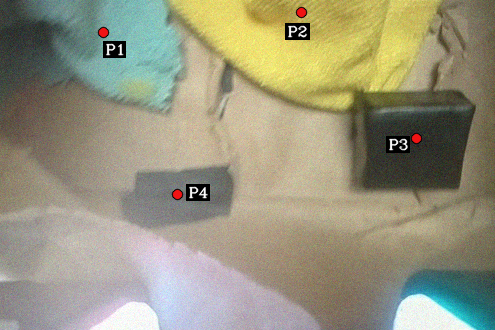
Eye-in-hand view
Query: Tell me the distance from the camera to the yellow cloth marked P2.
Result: about 4.7 inches
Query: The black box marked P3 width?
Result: about 1.9 inches
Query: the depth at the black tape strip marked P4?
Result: about 6.1 inches
